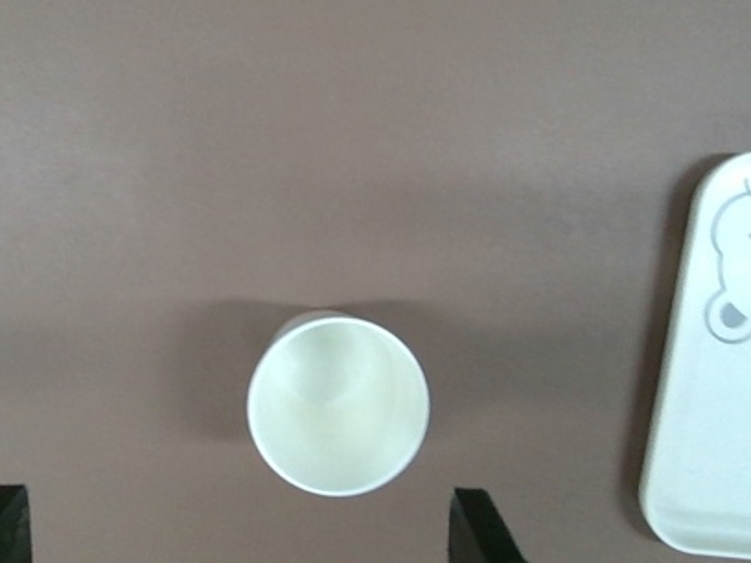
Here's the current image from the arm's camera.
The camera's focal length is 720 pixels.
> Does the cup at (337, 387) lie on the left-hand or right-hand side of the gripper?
right
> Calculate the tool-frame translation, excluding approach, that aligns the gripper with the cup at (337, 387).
3.9cm to the right, then 2.6cm down
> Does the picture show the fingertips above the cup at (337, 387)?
no
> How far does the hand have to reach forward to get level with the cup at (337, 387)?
21.5cm
